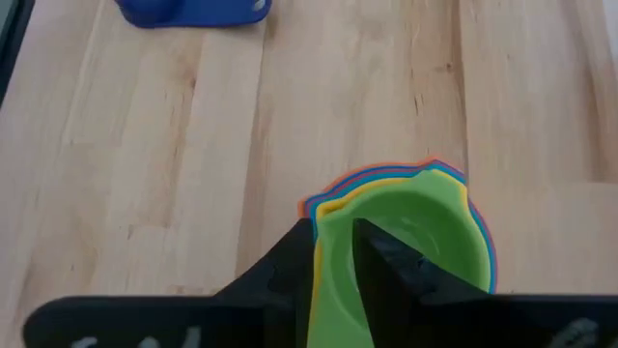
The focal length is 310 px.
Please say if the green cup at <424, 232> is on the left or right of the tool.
Right, no doubt.
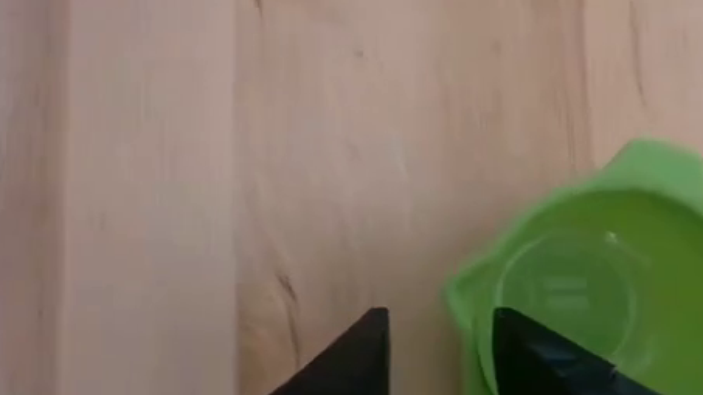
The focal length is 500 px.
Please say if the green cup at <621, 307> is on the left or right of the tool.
Right, no doubt.
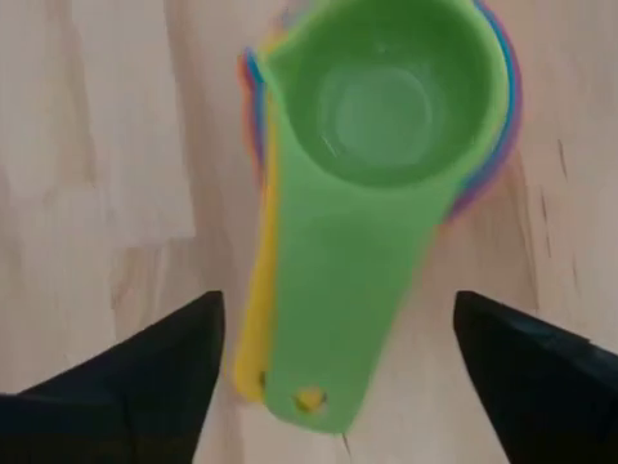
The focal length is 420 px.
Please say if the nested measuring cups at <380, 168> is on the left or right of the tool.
Right, no doubt.
